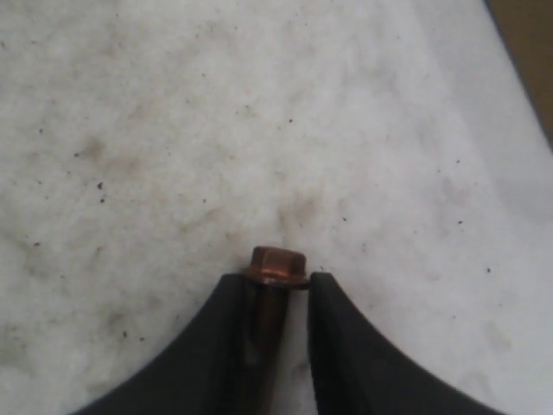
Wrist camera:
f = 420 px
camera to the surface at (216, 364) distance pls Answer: about 7.5 cm
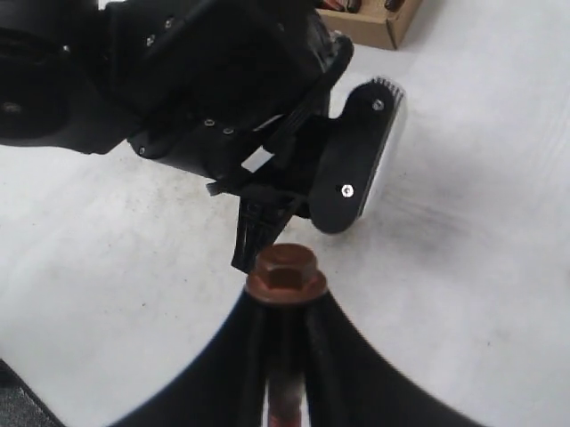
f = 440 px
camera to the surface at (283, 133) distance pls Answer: about 22.1 cm
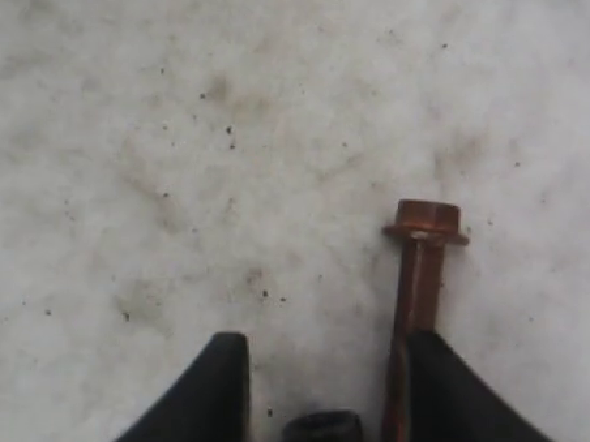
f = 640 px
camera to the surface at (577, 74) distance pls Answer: about 16.4 cm
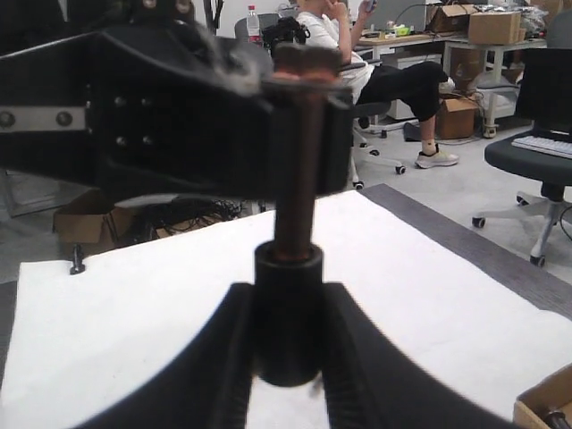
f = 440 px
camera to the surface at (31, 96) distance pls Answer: about 13.7 cm
